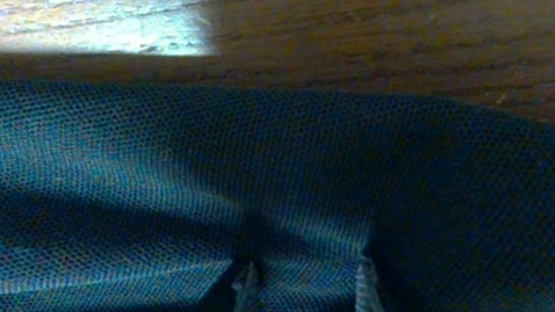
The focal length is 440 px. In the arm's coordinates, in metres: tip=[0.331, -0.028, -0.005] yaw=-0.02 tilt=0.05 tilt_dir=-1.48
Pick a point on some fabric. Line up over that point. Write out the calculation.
Fabric: at (87, 200)
Spot straight below the gripper: (307, 288)
Error right in the image: about -0.044 m
Error up in the image: about 0.021 m
Image right, in the arm's axes = (cos(yaw), sin(yaw)) = (cos(-0.02), sin(-0.02)) = (1.000, -0.020)
Image up, in the arm's axes = (-sin(yaw), cos(yaw)) = (0.020, 1.000)
Move = error right * image right + error up * image up = -0.044 * (1.000, -0.020) + 0.021 * (0.020, 1.000) = (-0.044, 0.022) m
Target = tip + move = (0.331, -0.028) + (-0.044, 0.022) = (0.287, -0.006) m
Distance to move = sqrt((-0.044)^2 + 0.022^2) = 0.049 m
Lined up already (within 0.02 m)? 0.049 >= 0.02, so no
